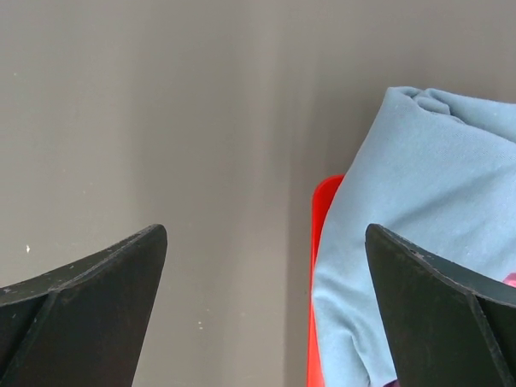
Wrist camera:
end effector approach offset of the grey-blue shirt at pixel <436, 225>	2.2 cm.
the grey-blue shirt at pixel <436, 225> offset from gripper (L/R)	Right 9.5 cm.
